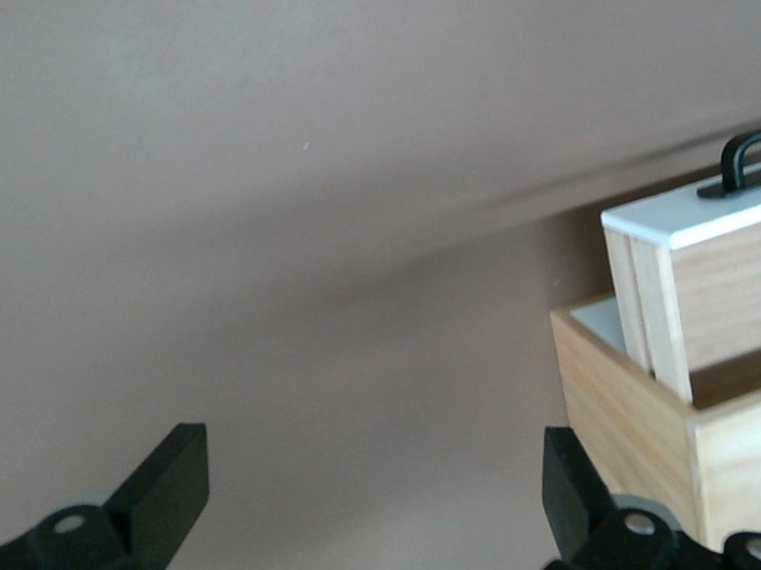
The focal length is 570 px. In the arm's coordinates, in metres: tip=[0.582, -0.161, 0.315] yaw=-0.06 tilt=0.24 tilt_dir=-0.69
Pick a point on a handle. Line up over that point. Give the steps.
Handle: pixel (735, 183)
Where the gripper would land: (323, 211)
Error right in the image: about 0.266 m
Error up in the image: about 0.033 m
Image right, in the arm's axes = (cos(yaw), sin(yaw)) = (cos(-0.06), sin(-0.06)) = (0.998, -0.060)
Image up, in the arm's axes = (-sin(yaw), cos(yaw)) = (0.060, 0.998)
Move = error right * image right + error up * image up = 0.266 * (0.998, -0.060) + 0.033 * (0.060, 0.998) = (0.267, 0.017) m
Goal = tip + move = (0.582, -0.161) + (0.267, 0.017) = (0.849, -0.144) m
Length of the move = sqrt(0.267^2 + 0.017^2) = 0.268 m
Lined up to begin with (within 0.02 m)? 0.268 >= 0.02, so no
